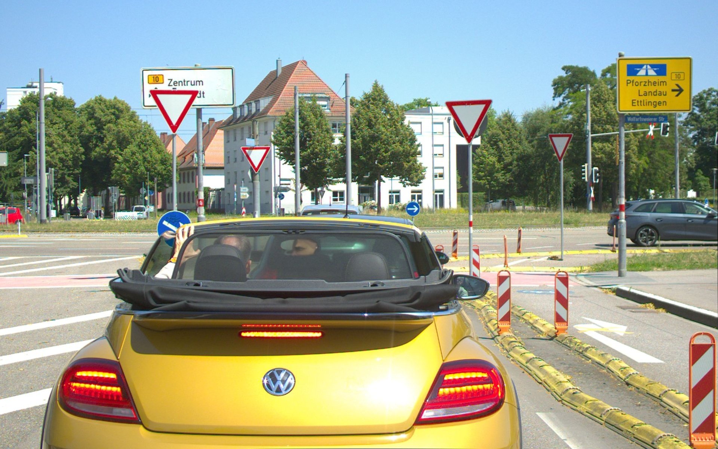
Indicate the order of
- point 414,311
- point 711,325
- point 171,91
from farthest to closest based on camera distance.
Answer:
point 171,91, point 711,325, point 414,311

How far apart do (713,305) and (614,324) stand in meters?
2.27

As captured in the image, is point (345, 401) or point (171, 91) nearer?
point (345, 401)

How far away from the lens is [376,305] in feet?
15.7

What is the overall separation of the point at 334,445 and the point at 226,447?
1.19 feet

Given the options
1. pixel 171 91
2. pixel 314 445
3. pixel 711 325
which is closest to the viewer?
pixel 314 445

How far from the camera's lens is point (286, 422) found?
4.31m

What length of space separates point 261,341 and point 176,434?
0.44 meters

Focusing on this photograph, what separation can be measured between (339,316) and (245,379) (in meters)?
0.48

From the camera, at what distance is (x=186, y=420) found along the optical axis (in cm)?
435

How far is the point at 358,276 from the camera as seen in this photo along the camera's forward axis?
5.72m

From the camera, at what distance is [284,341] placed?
14.9 ft

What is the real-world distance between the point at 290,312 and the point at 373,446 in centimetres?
68

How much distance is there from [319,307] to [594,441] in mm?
3953

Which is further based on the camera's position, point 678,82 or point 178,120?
point 678,82

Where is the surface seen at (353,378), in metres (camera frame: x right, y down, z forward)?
(-0.01, 0.54, 4.44)

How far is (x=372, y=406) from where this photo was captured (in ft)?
14.4

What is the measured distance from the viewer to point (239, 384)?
4429 mm

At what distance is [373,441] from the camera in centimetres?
434

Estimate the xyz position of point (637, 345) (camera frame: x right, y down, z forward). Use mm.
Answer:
(3093, 1377, 14116)

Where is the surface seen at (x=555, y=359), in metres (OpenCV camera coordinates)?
(1.98, 1.38, 12.81)

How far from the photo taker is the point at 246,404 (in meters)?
4.36

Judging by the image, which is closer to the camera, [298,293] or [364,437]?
[364,437]
